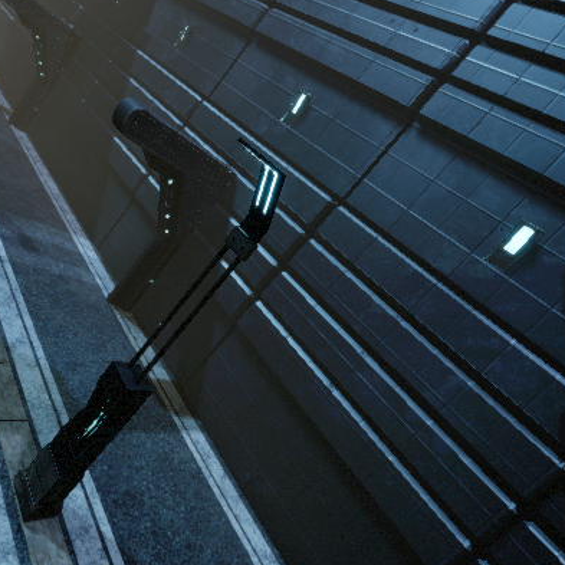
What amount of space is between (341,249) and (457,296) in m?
2.41

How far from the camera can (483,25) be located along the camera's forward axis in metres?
9.64

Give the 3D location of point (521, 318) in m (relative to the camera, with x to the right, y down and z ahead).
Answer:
(3.84, 0.56, 8.36)

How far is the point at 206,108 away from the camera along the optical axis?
43.0ft

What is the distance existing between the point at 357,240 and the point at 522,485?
192 inches

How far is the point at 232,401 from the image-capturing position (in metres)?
10.7

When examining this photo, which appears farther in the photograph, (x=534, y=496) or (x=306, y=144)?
(x=306, y=144)

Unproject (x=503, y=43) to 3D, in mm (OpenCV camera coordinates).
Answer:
(4165, -4624, 9362)

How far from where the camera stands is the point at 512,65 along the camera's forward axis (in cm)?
914

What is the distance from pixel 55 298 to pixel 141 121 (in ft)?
15.6

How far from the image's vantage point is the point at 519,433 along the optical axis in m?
7.84

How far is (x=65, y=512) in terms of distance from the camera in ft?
21.3

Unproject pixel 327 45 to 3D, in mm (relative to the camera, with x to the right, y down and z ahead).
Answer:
(1039, -5919, 11410)

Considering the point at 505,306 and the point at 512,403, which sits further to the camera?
the point at 505,306

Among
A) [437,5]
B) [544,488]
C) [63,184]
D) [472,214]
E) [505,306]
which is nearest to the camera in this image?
[544,488]

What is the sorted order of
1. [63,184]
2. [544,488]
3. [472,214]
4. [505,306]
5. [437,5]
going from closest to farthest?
[544,488]
[505,306]
[472,214]
[437,5]
[63,184]

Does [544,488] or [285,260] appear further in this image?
[285,260]

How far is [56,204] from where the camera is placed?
49.3 feet

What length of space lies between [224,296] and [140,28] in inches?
471

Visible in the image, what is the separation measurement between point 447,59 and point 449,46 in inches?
12.0

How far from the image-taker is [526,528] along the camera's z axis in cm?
755

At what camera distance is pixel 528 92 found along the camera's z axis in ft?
29.2

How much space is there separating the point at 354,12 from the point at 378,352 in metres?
8.18
